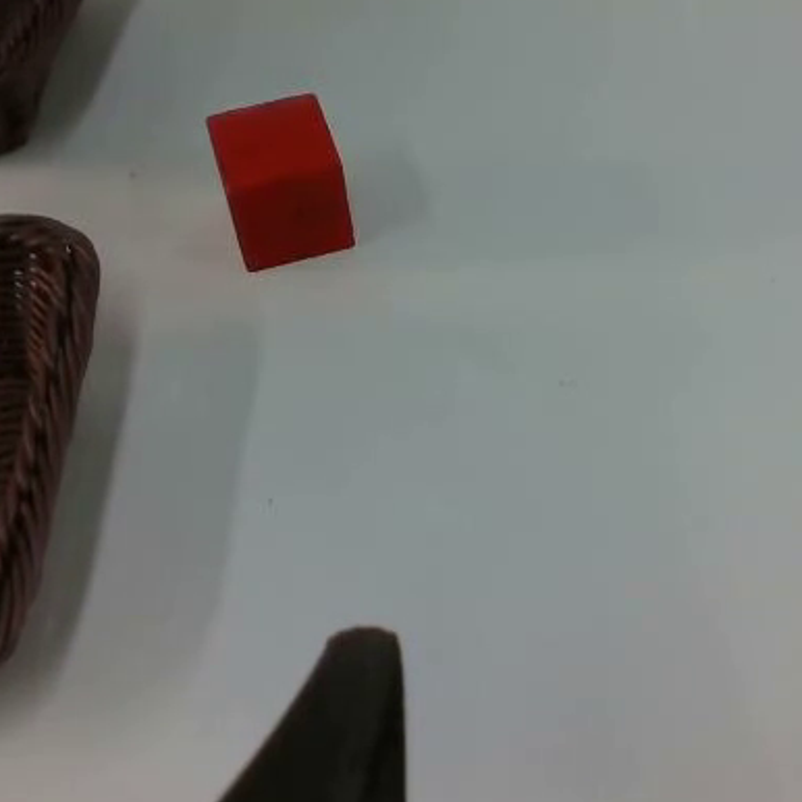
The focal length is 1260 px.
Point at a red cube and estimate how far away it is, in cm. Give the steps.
Location: (281, 181)
Endpoints: (263, 105), (304, 258)
Size in pixels = √((304 - 263)² + (258 - 105)²) = 158 px
Physical size ≈ 6.6 cm
Distance from the camera = focal length · physical size / size in pixels = 1260 · 6.6 / 158 = 52.6 cm
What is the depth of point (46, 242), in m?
0.468
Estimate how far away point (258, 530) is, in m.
0.461
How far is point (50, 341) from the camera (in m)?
0.440
